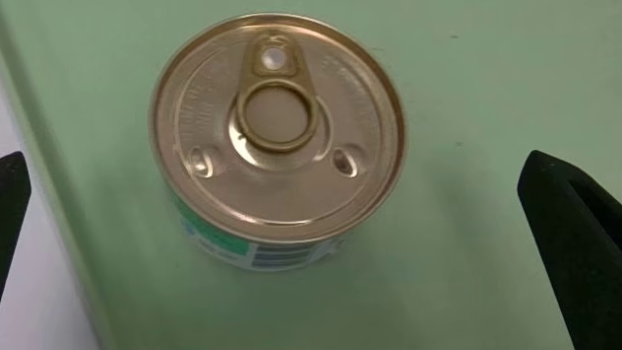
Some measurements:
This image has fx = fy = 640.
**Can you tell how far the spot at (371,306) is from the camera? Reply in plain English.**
Measured from the camera, the spot at (371,306) is 188 mm away.

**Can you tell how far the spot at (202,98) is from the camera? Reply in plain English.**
Measured from the camera, the spot at (202,98) is 165 mm away.

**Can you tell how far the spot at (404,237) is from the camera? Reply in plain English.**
Measured from the camera, the spot at (404,237) is 198 mm away.

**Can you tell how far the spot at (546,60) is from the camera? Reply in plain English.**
Measured from the camera, the spot at (546,60) is 234 mm away.

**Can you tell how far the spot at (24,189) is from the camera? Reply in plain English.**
Measured from the camera, the spot at (24,189) is 107 mm away.

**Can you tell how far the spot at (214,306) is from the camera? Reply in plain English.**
Measured from the camera, the spot at (214,306) is 179 mm away.

